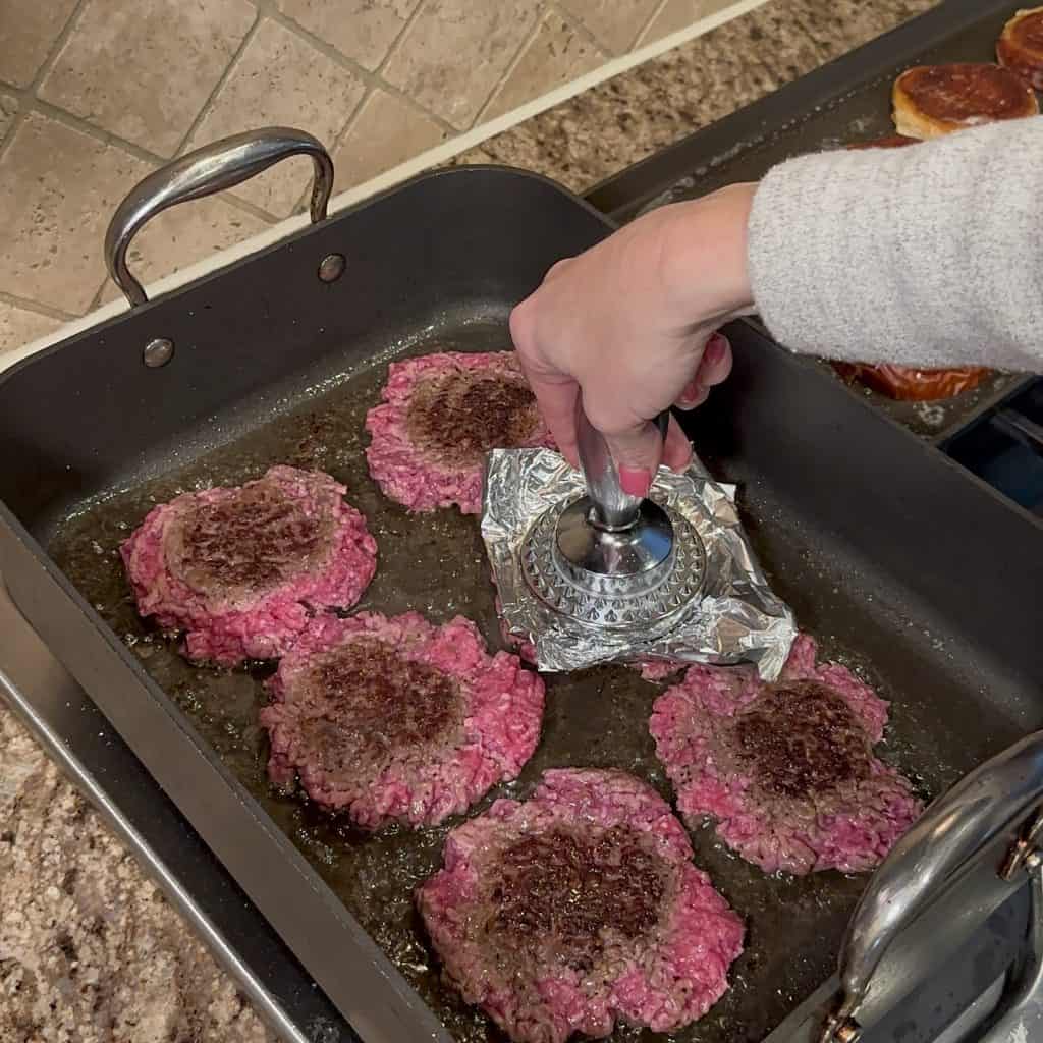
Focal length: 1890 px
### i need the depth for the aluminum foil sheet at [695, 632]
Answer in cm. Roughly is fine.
~76 centimetres

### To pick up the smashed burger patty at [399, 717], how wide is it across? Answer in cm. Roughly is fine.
~11 centimetres

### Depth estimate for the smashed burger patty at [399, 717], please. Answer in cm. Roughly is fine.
~73 centimetres

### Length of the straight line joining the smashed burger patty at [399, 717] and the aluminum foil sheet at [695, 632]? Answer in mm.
~124 millimetres

